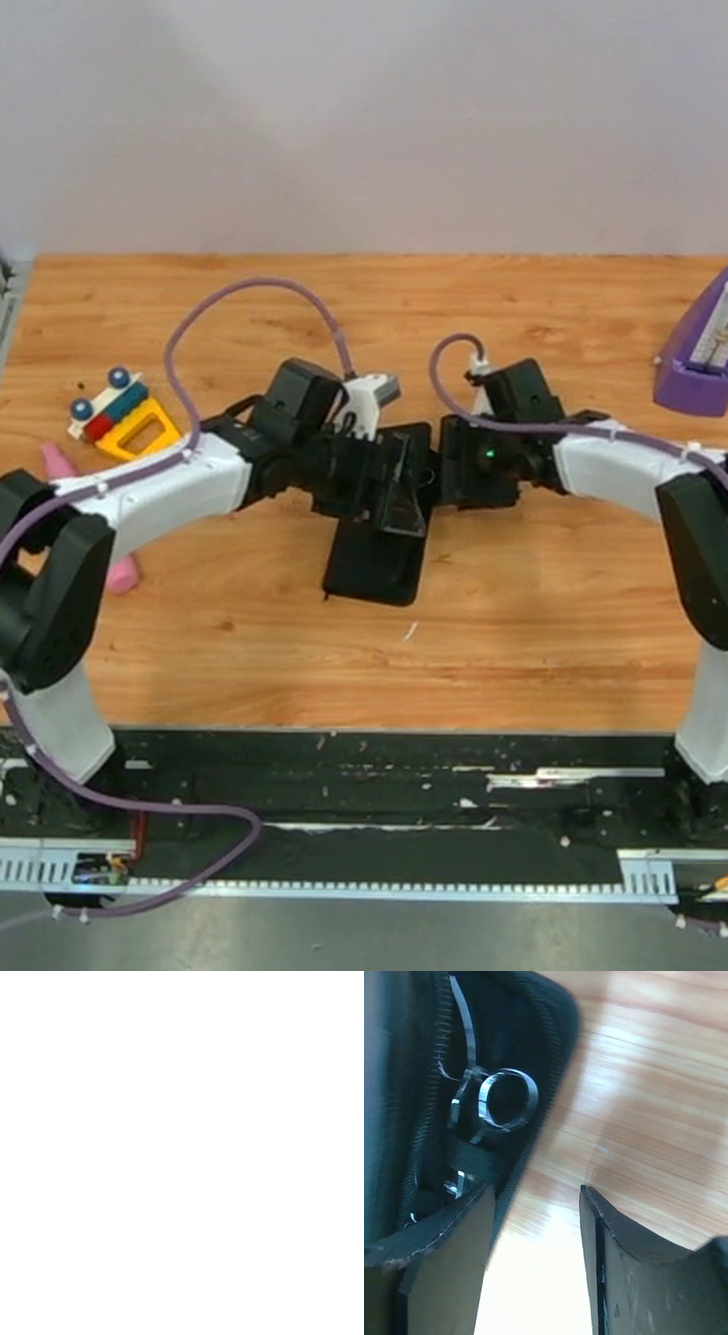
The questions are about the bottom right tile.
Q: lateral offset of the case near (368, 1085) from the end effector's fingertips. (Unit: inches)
left by 3.0 inches
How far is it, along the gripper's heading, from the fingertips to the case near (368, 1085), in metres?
roughly 0.036 metres
